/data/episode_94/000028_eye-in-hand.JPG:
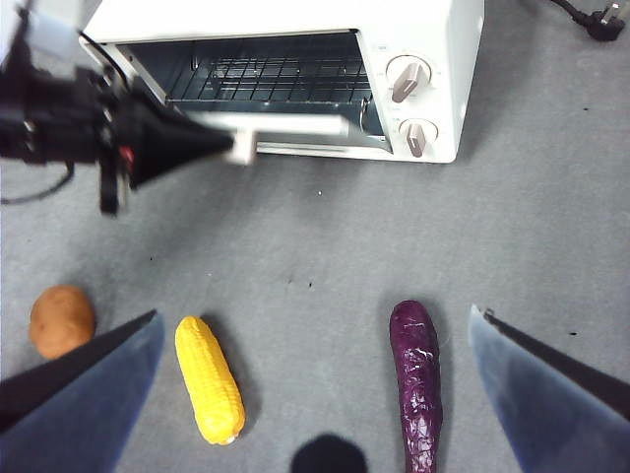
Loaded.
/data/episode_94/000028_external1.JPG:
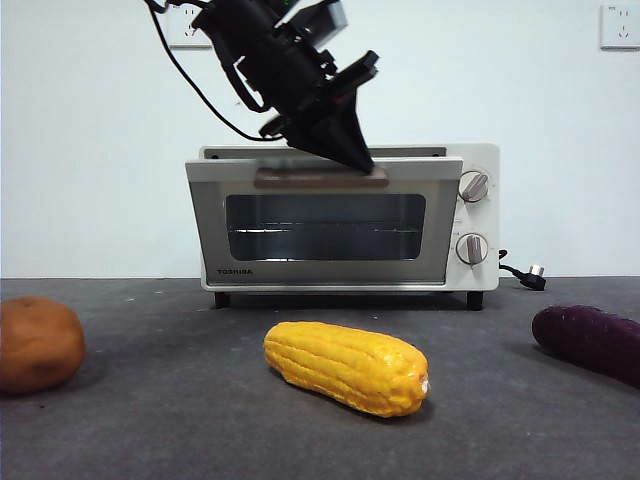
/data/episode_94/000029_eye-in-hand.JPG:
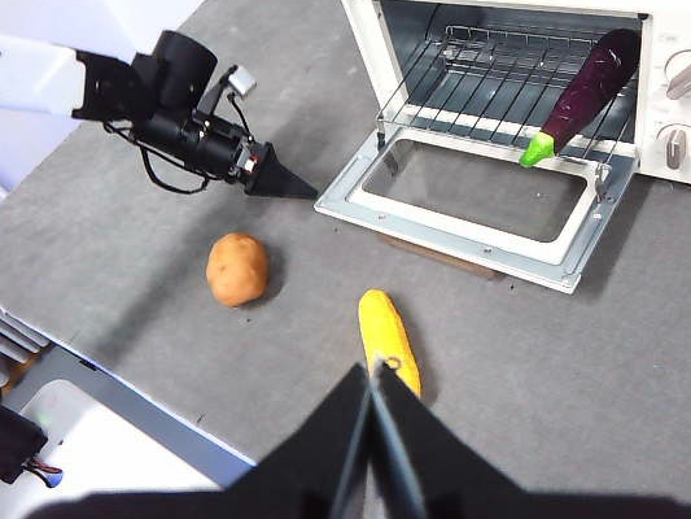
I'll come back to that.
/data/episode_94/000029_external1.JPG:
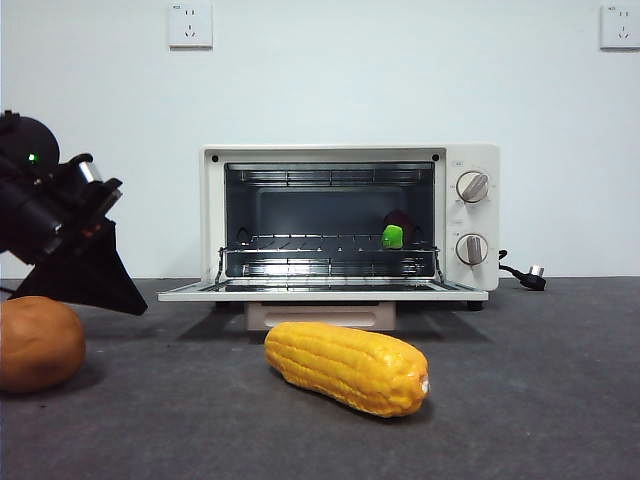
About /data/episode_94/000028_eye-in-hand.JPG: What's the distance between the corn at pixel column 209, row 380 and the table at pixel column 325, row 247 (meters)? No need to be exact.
Somewhere around 0.18 m.
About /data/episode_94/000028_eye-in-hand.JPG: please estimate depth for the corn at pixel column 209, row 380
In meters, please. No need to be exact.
Roughly 0.41 m.
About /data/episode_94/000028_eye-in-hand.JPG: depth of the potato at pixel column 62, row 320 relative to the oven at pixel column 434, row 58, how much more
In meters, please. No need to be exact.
It's 0.14 m deeper.
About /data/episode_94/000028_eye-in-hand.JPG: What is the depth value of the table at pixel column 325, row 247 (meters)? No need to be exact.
About 0.49 m.
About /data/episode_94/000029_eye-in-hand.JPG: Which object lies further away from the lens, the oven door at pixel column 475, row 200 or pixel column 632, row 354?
The farther one is the oven door at pixel column 475, row 200.
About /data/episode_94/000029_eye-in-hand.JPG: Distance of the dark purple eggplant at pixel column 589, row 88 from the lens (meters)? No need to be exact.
Maybe 0.51 m.
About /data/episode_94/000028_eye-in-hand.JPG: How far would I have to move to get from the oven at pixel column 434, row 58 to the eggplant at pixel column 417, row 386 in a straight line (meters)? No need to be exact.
0.26 m or so.
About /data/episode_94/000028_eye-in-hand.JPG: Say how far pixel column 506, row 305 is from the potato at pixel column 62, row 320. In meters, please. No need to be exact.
It comes to 0.46 m.
